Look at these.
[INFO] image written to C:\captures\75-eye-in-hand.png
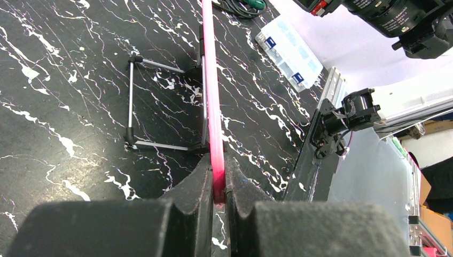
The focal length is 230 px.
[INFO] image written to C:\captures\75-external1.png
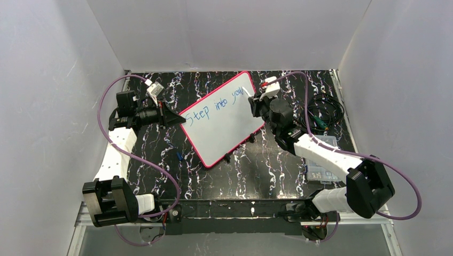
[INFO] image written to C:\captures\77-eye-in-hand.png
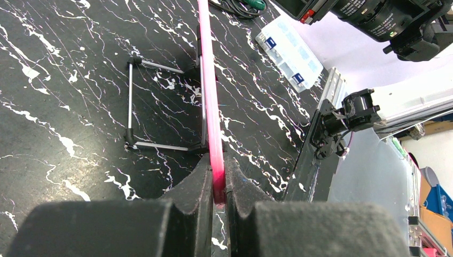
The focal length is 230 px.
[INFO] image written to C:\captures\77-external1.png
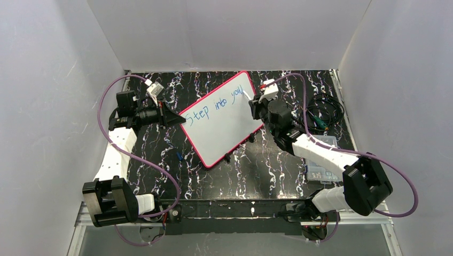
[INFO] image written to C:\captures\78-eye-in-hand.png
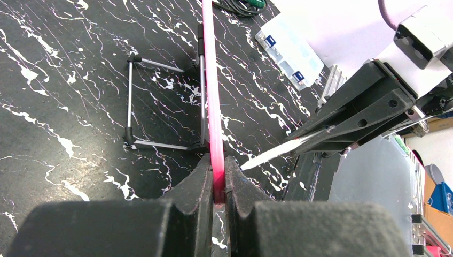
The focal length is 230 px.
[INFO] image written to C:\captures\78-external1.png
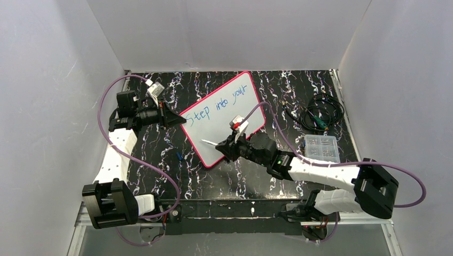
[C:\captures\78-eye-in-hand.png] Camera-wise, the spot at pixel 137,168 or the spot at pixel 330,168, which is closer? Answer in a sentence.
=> The spot at pixel 137,168 is closest.
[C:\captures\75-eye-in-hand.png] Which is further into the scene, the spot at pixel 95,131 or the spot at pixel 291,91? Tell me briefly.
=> Farther: the spot at pixel 291,91
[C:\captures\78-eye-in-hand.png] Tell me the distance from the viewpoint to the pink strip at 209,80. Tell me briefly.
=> Approximately 130 mm.
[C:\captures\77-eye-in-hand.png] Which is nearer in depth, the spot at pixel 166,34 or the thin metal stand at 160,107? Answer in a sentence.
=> The thin metal stand at 160,107 is in front.
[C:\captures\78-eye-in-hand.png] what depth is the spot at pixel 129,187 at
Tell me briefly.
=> 324 mm, roughly.
